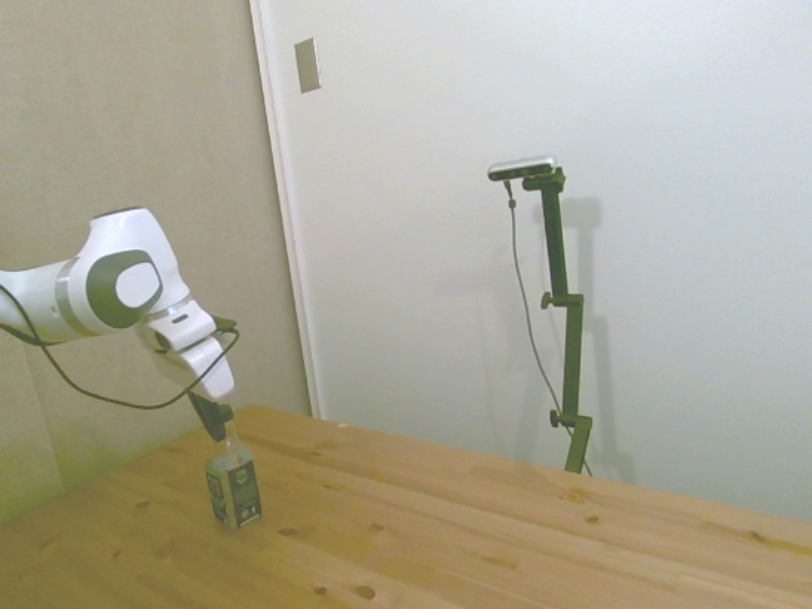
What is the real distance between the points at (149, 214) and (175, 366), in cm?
20.8
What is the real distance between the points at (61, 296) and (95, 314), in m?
0.05
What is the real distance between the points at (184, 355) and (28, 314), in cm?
18.3
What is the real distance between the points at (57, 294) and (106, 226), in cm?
10.2
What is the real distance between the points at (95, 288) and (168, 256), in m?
0.13
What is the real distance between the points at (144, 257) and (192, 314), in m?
0.10
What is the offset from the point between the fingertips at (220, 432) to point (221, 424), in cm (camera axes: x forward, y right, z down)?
-1.3, 0.5, -1.5
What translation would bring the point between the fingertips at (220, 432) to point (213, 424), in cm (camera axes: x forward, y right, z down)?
-2.3, -0.6, -1.7
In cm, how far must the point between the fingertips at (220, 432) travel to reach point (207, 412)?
5.2
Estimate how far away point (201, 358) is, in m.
0.72
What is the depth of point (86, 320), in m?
0.65
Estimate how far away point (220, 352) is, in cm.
73.8
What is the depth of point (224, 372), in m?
0.74
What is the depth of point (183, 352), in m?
0.72
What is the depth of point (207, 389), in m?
0.73
